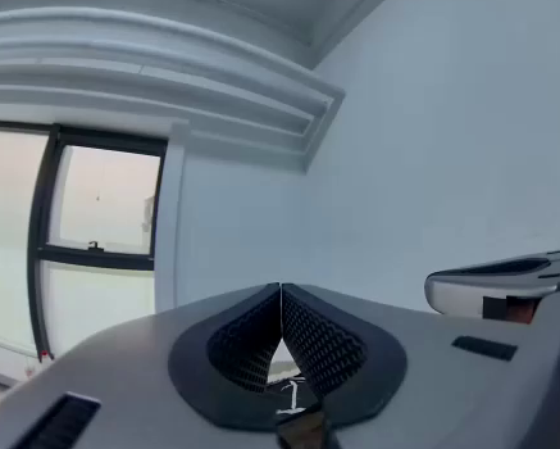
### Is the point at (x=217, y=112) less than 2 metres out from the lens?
yes

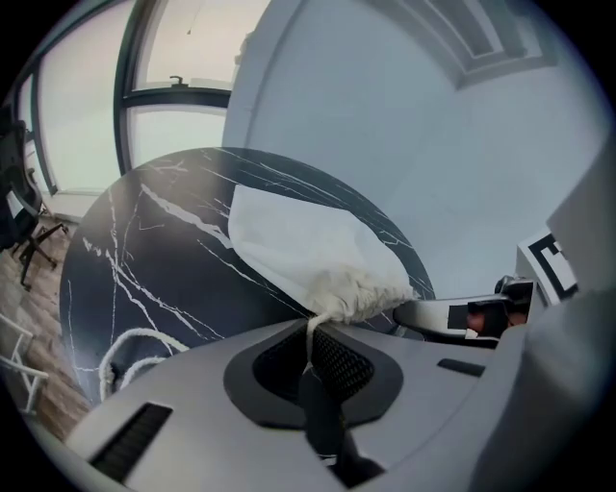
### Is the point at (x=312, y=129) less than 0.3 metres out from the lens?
no

